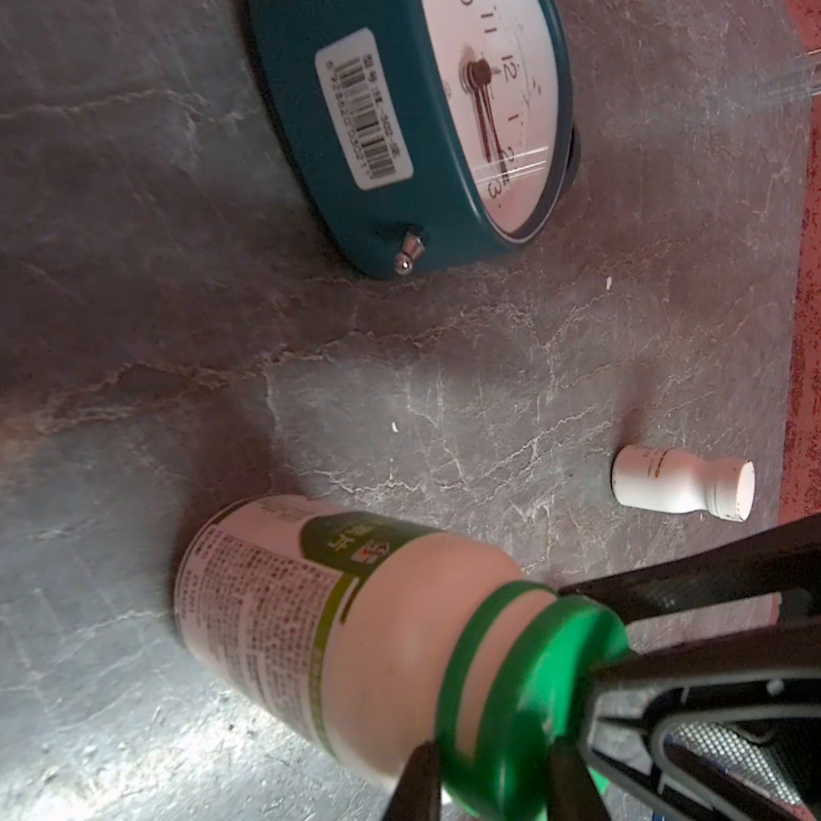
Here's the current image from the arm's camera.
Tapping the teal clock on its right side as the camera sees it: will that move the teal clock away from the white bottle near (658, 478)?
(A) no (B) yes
B
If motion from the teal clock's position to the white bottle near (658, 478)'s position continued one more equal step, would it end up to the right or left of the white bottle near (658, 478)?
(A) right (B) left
A
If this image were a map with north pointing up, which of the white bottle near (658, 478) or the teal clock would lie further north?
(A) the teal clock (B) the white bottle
A
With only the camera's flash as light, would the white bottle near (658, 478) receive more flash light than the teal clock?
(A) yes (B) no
B
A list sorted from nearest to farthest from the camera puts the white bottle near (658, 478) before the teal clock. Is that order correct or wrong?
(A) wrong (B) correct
A
